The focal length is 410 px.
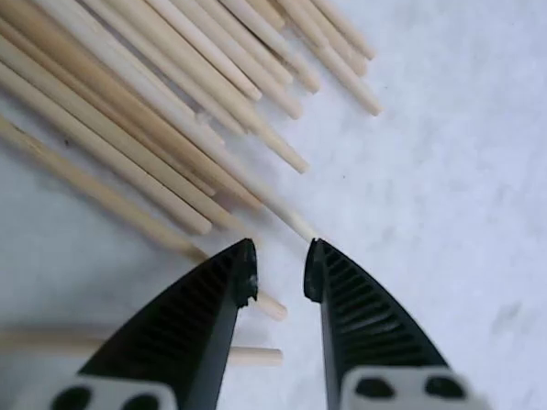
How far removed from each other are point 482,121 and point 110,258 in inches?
6.48

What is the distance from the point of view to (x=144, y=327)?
0.096m

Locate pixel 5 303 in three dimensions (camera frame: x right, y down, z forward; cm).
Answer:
(-8.1, 3.0, 12.8)

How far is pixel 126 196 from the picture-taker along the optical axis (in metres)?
0.139

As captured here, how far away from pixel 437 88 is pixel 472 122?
0.023 metres

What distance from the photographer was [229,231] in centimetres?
14.8

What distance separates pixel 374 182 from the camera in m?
0.169

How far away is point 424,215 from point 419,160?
2.3 cm

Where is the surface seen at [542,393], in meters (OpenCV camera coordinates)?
(0.134, 0.094, 0.201)

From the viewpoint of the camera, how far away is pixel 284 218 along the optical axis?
0.501ft

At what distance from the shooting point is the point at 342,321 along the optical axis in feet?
0.320

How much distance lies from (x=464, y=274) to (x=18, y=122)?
181 millimetres

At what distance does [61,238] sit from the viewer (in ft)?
0.436

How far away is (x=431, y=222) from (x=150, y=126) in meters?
0.120

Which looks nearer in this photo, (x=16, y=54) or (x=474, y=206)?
(x=16, y=54)

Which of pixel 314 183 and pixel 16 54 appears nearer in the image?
pixel 16 54

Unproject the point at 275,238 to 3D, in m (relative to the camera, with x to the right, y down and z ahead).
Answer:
(0.001, 0.013, 0.157)

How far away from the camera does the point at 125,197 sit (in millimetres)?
139

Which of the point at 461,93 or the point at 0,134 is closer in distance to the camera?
the point at 0,134

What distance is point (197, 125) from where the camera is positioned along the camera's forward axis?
0.456 ft

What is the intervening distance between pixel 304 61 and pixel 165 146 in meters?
0.059
